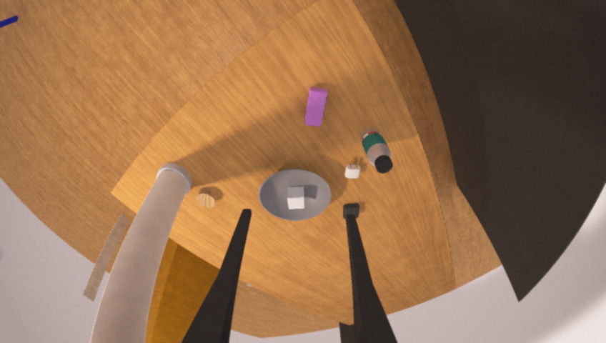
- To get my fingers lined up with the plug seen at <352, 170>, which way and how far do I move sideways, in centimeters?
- 9.9 centimeters right
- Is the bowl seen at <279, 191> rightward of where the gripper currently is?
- No
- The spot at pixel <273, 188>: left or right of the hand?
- Left
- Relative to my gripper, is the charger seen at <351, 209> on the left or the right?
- Right
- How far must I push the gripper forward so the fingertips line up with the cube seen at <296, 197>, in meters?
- Approximately 0.255 meters
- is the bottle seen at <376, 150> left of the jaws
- No
